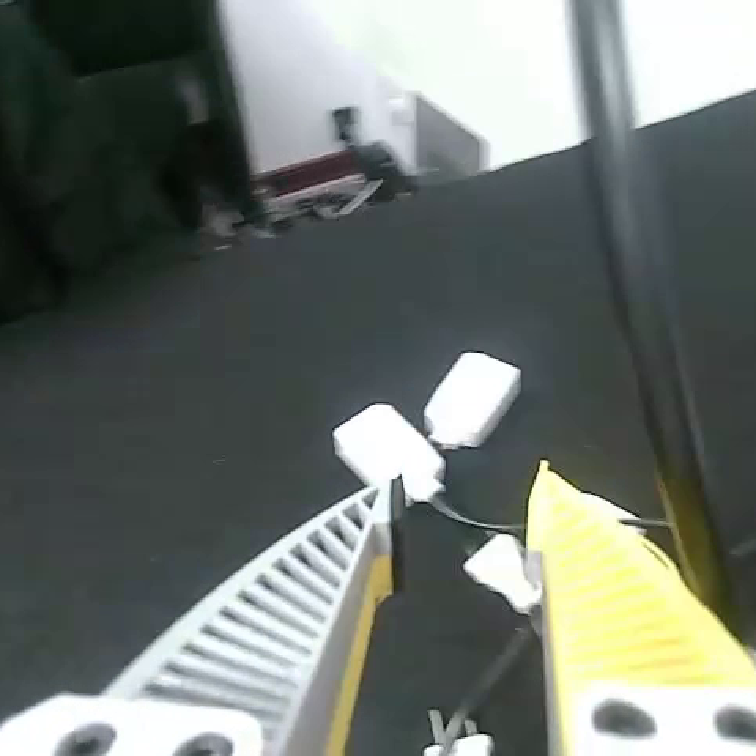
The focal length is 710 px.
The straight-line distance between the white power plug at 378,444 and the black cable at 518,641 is 115 mm.
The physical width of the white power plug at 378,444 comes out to 38 mm.
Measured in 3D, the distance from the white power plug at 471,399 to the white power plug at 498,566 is 99 mm.
